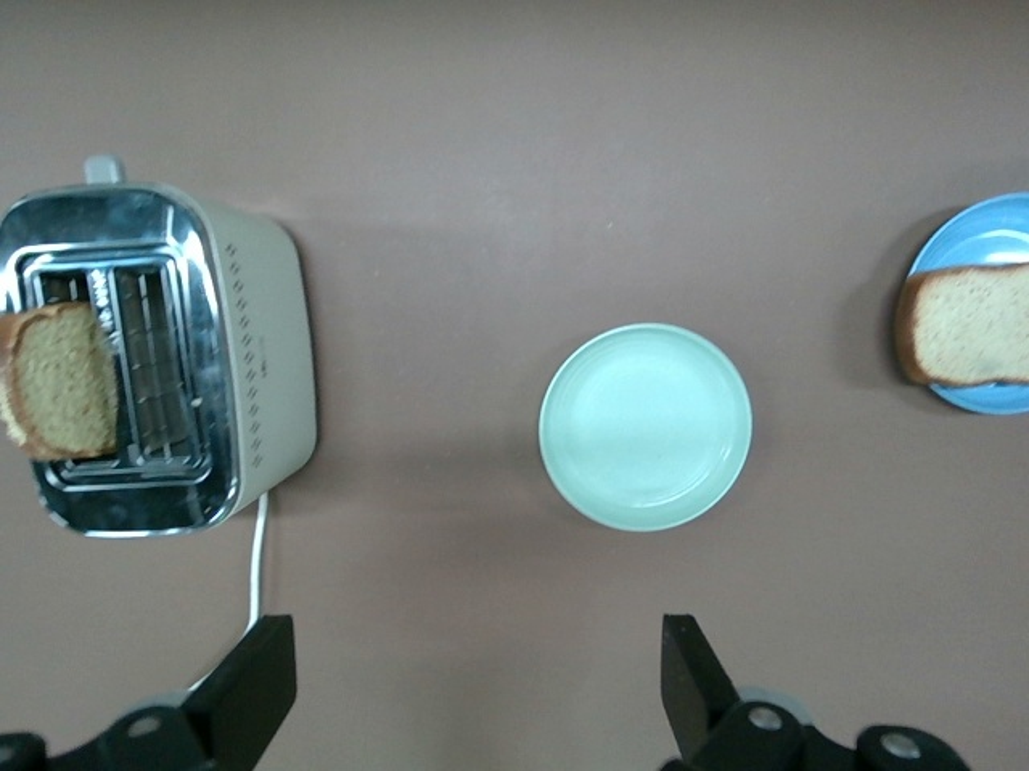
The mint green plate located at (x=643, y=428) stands 16 mm high.
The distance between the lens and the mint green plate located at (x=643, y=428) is 604 mm.
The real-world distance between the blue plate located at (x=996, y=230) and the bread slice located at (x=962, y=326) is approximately 104 mm.
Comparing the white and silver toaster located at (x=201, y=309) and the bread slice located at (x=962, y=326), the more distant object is the bread slice.
